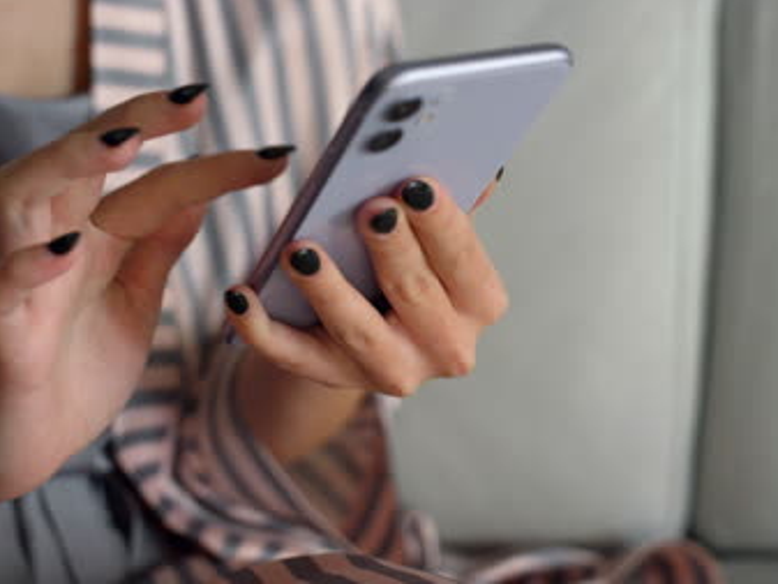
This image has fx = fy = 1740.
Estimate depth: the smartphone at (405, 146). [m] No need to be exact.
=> 0.62
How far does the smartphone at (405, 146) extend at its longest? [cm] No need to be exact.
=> 14
